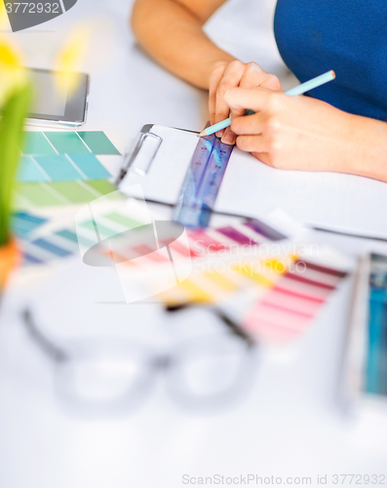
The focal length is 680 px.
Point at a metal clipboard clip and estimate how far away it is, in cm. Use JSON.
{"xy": [141, 153], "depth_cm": 67.7}
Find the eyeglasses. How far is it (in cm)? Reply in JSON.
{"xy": [139, 368], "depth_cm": 49.4}
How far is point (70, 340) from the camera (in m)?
0.503
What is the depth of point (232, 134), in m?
0.718
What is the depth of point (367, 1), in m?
0.765
